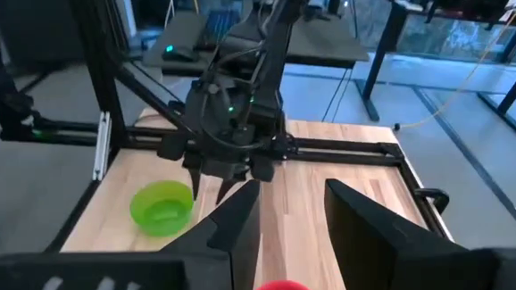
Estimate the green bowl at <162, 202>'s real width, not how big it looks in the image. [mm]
115mm
